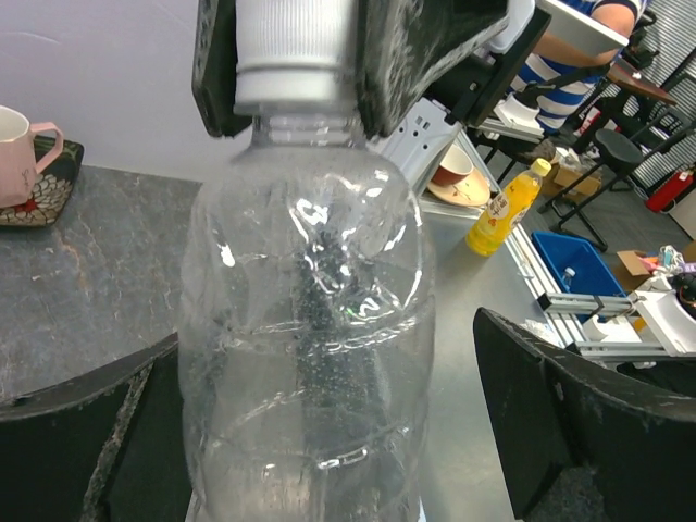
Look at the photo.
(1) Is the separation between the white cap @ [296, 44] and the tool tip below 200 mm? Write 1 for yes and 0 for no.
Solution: 1
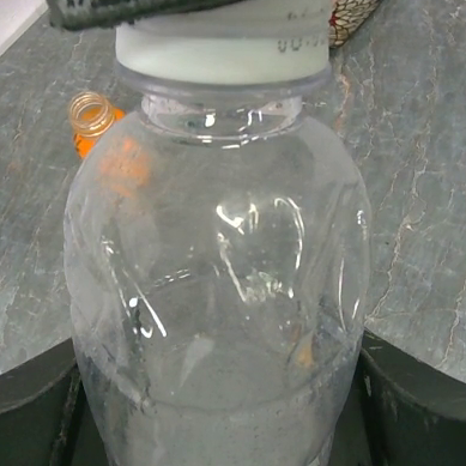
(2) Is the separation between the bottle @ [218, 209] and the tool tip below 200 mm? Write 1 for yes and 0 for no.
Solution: 1
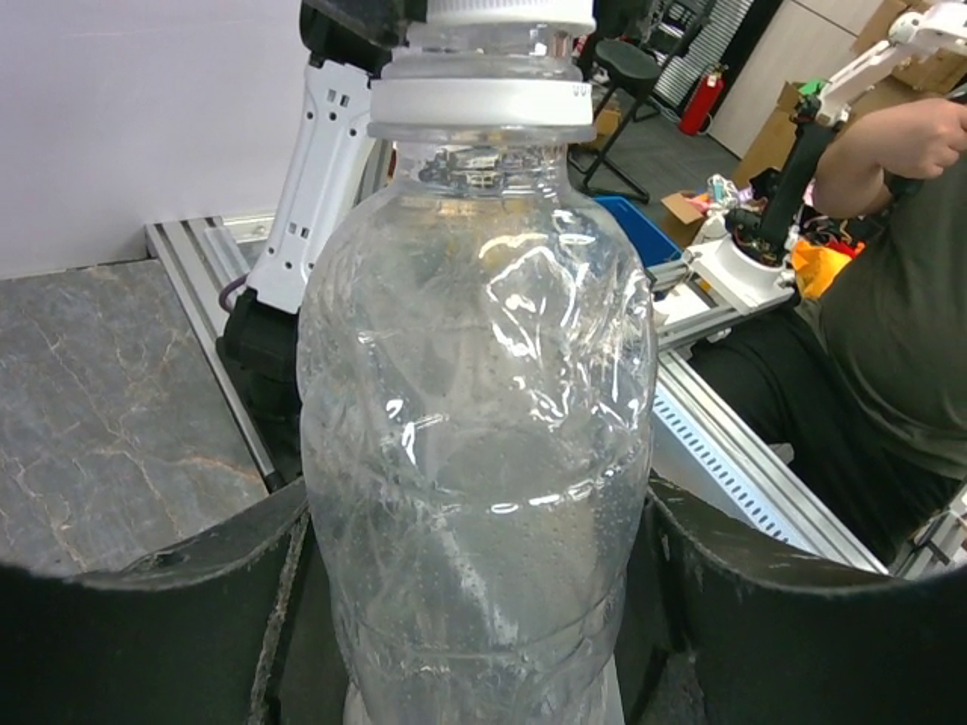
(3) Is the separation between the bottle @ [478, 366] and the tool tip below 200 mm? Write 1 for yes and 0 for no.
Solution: 1
